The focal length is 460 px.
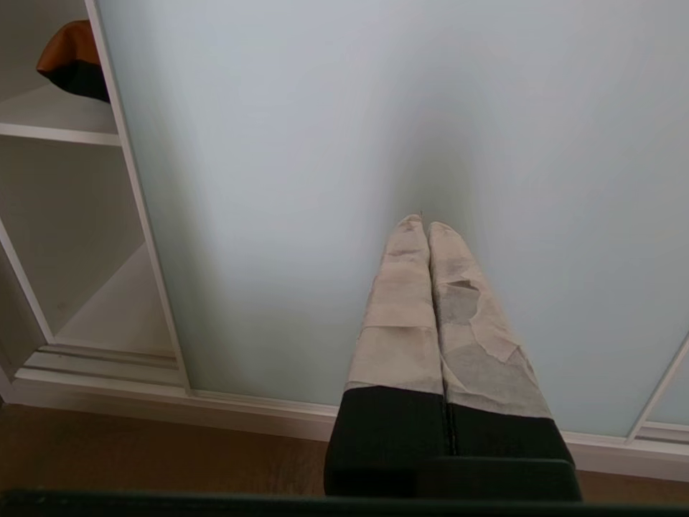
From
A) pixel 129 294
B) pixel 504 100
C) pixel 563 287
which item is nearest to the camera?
pixel 504 100

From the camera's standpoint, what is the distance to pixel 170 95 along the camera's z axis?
1.926 feet

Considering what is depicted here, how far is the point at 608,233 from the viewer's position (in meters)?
0.593

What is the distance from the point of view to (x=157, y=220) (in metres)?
0.700

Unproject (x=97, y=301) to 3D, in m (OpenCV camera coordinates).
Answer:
(-0.565, 0.099, 1.120)

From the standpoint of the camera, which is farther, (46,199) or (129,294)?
(129,294)

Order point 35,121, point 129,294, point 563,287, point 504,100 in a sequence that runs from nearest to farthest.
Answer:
1. point 504,100
2. point 563,287
3. point 35,121
4. point 129,294

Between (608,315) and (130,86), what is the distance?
0.729 meters

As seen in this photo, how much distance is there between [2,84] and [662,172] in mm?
1017

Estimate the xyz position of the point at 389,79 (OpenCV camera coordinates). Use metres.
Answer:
(0.054, -0.206, 0.531)

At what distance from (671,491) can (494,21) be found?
2.898 ft

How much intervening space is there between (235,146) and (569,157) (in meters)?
0.420

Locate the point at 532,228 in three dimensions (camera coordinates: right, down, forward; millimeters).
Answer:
(257, -40, 607)

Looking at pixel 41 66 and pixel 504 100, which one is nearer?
pixel 504 100

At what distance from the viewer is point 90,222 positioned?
108.3 cm

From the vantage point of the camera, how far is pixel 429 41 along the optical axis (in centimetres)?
50.2

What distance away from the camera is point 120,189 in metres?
1.160

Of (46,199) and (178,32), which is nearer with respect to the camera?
(178,32)

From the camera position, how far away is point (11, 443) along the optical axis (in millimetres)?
939

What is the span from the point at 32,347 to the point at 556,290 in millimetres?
1019

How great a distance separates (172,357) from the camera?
991 mm

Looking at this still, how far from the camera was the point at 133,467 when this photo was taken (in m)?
0.891

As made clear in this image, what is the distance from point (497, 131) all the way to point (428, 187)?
11.0 centimetres
